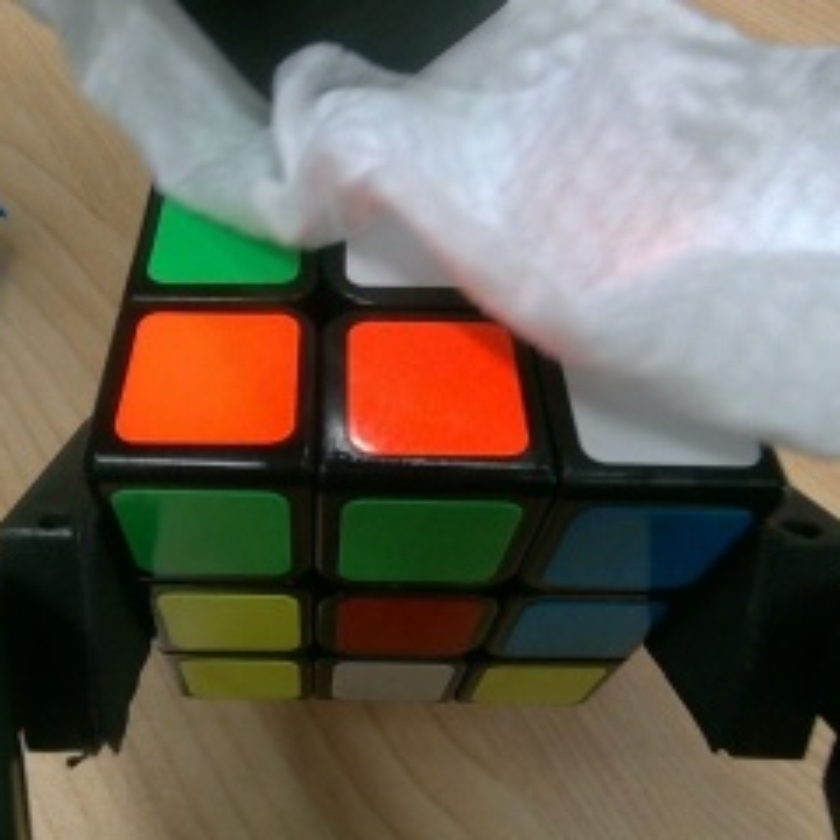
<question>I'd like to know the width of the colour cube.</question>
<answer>1.9 inches</answer>
